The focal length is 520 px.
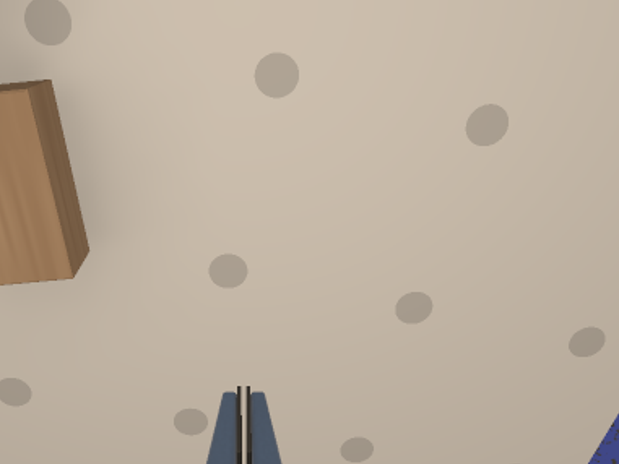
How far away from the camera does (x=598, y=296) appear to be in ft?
0.577

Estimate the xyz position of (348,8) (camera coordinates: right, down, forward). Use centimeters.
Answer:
(0.9, -5.6, 13.0)

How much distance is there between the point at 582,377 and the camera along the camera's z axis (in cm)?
18.9

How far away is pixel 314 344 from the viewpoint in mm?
171

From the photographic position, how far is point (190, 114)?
13.5 centimetres

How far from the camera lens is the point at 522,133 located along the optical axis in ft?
0.493

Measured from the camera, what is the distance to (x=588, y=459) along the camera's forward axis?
0.674ft

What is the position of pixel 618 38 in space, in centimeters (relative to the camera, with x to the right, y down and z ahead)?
(7.9, -5.1, 14.3)

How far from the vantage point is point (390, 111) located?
0.142 metres

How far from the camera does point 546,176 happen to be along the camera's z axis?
0.513 feet

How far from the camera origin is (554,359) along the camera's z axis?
18.4 centimetres

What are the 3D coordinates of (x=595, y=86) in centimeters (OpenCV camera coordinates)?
(7.5, -3.9, 14.7)
